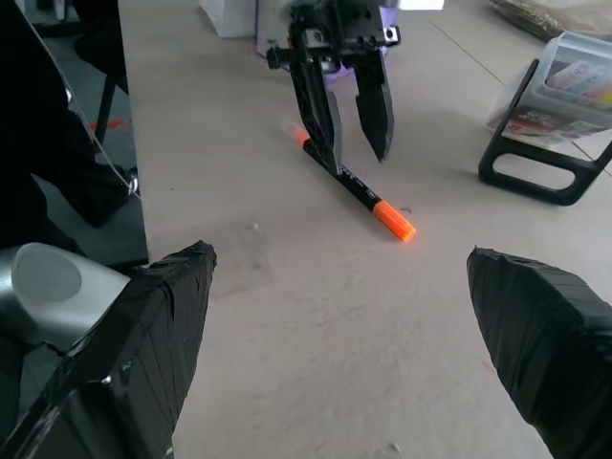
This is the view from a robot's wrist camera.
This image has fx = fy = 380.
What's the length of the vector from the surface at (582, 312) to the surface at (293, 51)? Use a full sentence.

A straight line from the surface at (582, 312) to the surface at (293, 51) would be 22.3 cm long.

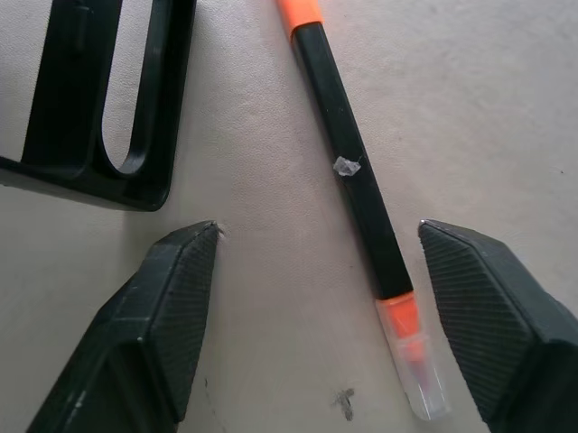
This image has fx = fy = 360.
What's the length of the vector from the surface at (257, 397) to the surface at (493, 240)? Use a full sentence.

A straight line from the surface at (257, 397) to the surface at (493, 240) would be 7.5 cm long.

